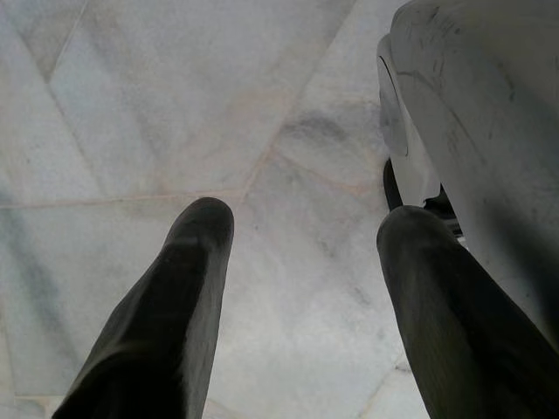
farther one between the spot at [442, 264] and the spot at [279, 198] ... The spot at [279, 198]
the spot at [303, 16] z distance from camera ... 49.2 centimeters
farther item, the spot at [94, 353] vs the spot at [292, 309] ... The spot at [292, 309]
